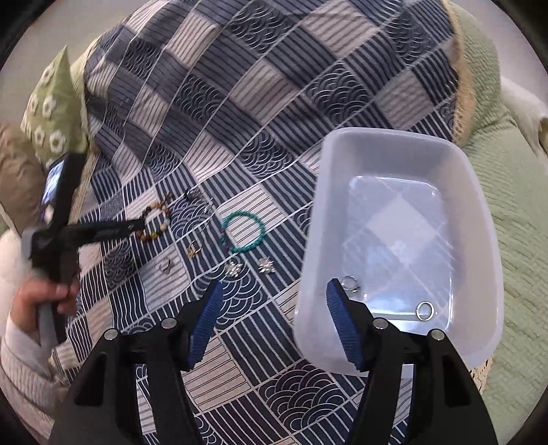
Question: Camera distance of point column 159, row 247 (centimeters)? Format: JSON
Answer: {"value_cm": 27.9}

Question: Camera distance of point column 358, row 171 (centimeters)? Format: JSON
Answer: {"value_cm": 28.7}

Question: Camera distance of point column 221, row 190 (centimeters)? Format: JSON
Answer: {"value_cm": 31.2}

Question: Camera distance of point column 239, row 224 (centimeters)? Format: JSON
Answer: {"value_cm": 28.0}

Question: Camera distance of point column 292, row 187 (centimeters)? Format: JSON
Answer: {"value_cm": 29.8}

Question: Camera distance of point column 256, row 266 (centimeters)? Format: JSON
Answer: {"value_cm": 24.9}

